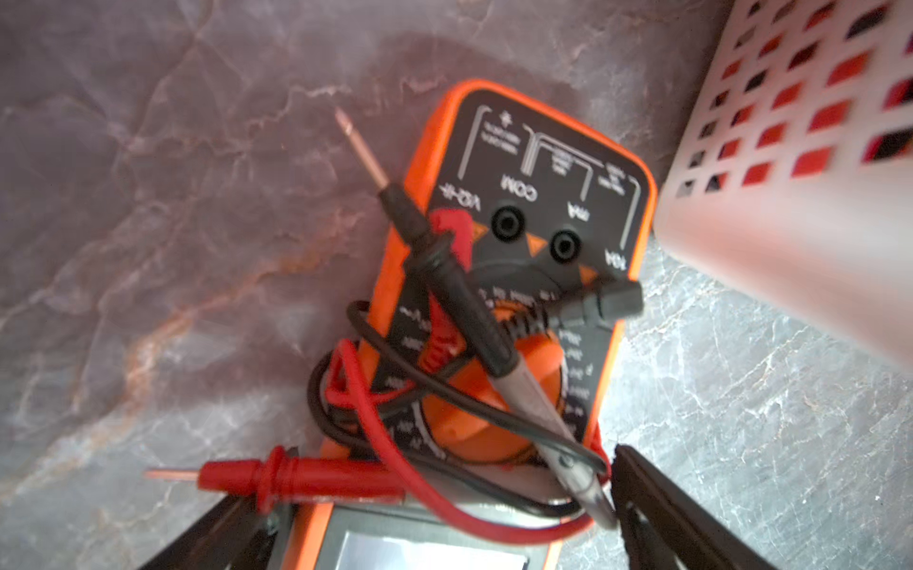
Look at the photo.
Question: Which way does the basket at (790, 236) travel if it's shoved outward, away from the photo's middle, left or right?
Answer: right

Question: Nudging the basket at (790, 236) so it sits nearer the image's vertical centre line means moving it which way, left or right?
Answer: left

